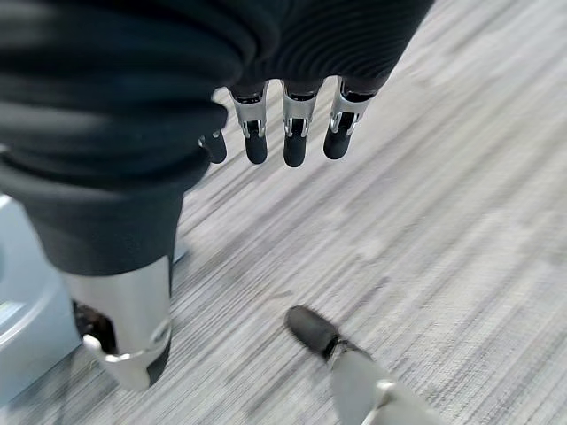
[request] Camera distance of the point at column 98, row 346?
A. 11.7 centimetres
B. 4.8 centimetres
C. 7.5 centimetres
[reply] C
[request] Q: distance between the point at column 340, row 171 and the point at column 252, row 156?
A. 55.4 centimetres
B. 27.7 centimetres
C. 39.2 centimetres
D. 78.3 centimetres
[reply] A
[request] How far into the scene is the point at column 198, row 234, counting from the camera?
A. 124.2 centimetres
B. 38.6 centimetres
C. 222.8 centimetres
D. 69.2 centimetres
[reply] D
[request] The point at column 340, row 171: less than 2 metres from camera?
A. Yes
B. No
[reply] A
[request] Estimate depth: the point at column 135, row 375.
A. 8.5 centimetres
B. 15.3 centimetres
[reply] A
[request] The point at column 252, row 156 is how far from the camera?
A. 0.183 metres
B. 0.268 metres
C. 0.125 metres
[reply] A
